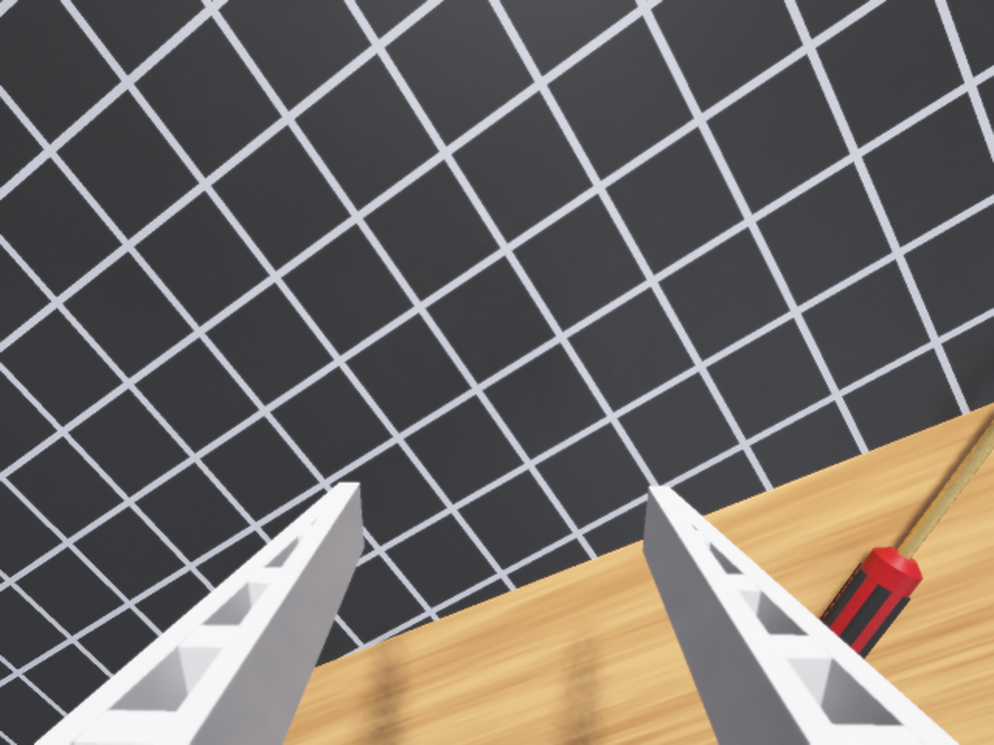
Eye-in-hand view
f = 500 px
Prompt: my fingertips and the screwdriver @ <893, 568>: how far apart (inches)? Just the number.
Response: 5.1

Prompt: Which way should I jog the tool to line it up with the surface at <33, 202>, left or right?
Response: left

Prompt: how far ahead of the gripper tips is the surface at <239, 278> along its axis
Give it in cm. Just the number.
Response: 4.8

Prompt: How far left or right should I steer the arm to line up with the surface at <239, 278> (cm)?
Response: 7.6 to the left

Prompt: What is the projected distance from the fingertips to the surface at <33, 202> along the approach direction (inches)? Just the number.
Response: 1.9

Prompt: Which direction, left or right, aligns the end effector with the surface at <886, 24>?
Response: right

